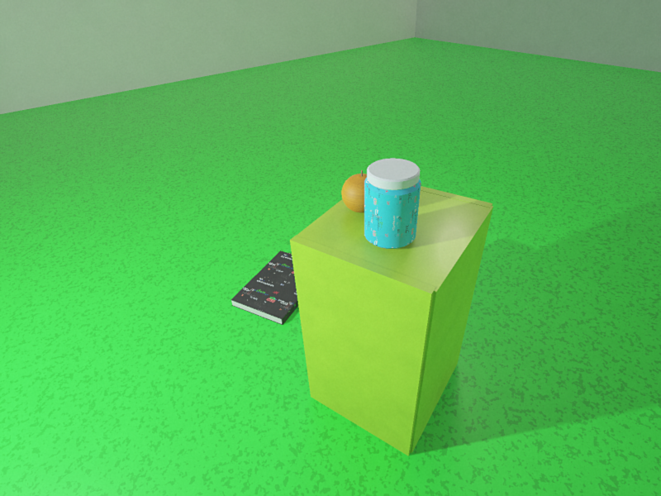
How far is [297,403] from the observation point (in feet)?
2.742

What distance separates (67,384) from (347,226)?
2.534 feet

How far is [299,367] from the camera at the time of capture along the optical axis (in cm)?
90.8

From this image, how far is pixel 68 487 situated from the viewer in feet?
2.363

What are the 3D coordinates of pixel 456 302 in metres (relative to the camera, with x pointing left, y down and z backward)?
(-0.205, 0.088, -0.639)

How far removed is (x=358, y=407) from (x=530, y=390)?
1.247 feet

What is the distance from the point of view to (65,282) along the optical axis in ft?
3.940

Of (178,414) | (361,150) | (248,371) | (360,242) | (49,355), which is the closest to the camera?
(360,242)

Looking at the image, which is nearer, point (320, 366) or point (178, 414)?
point (320, 366)

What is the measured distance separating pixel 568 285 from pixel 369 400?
716 mm

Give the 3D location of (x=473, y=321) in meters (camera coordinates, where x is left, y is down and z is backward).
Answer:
(-0.362, 0.188, -0.995)

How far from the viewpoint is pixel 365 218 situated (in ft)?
1.867

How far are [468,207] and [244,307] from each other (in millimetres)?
656

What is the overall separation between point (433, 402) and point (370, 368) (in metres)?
0.202

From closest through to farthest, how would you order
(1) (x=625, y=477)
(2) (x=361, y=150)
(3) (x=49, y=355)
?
(1) (x=625, y=477) < (3) (x=49, y=355) < (2) (x=361, y=150)

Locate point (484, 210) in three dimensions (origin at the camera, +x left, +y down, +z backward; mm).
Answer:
(-253, -62, -644)

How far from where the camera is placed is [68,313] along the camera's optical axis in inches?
42.88

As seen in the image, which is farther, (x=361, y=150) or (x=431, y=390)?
(x=361, y=150)

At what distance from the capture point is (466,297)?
2.326ft

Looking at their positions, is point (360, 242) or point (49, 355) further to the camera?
point (49, 355)

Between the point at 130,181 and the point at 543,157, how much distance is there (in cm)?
184.7

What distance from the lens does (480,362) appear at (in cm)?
89.6

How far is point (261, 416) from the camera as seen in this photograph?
0.815m
